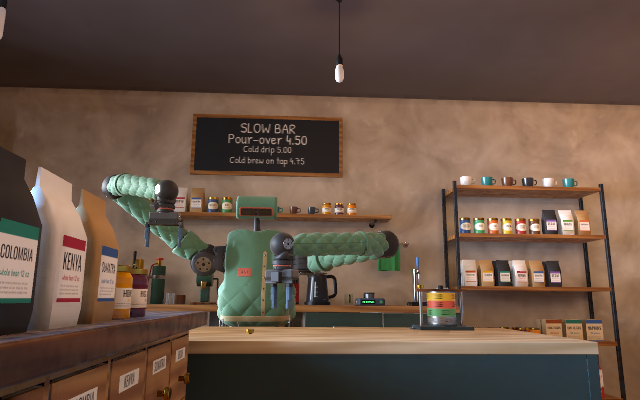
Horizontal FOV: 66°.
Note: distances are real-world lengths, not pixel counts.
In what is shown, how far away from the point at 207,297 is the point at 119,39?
1.78 meters

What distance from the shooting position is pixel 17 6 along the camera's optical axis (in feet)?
9.26

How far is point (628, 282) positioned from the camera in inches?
152.32

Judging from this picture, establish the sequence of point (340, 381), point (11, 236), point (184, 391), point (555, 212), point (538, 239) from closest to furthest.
point (11, 236) → point (184, 391) → point (340, 381) → point (538, 239) → point (555, 212)

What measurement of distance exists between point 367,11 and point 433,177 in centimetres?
157.1

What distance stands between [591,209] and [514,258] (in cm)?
77.9

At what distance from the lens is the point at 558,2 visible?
2743mm

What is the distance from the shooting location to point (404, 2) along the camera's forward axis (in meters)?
2.75

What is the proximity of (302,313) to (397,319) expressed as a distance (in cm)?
66.3

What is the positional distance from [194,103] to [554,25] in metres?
2.65

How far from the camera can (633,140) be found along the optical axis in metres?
4.11

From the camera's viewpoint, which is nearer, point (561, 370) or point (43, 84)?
point (561, 370)

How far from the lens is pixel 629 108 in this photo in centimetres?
416.5

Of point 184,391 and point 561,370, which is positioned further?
point 561,370

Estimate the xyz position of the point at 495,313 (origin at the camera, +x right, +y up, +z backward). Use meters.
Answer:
(1.348, -0.872, -3.765)

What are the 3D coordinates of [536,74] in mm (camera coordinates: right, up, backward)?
(1600, 927, -3622)

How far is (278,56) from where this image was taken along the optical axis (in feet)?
11.10

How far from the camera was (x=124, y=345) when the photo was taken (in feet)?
2.24

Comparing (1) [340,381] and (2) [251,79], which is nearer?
(1) [340,381]

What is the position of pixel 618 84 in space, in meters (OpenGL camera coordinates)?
(2.301, 0.890, -3.779)

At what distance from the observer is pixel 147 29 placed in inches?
120.20

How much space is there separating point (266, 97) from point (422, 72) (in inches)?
49.66

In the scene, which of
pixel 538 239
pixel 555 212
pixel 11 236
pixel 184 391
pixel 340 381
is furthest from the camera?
pixel 555 212
